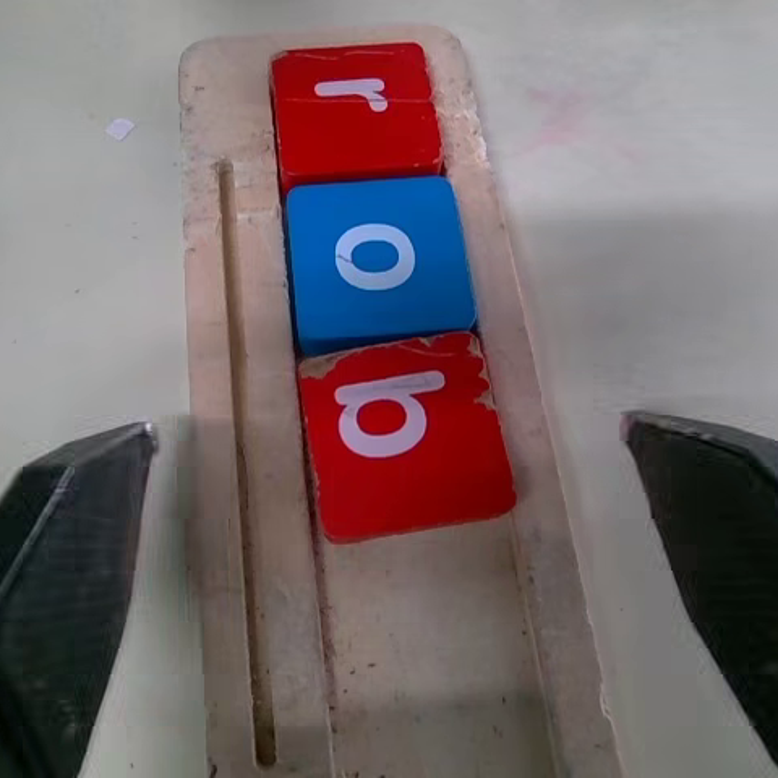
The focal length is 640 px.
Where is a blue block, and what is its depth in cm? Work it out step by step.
Pixel: (378, 255)
Opposite edges: (292, 272), (464, 251)
Size in pixels = sqrt((464 - 292)^2 + (272 - 251)^2) = 173 px
Real size ≈ 3.0 cm
Depth = focal length * real size / size in pixels = 640 * 3.0 / 173 = 11.1 cm
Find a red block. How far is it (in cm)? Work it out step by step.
Pixel: (407, 454)
Opposite edges: (309, 452), (496, 420)
Size in pixels = sqrt((496 - 309)^2 + (452 - 420)^2) = 190 px
Real size ≈ 3.0 cm
Depth = focal length * real size / size in pixels = 640 * 3.0 / 190 = 10.1 cm
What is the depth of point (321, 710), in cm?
9.4
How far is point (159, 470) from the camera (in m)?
0.109
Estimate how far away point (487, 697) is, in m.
0.095
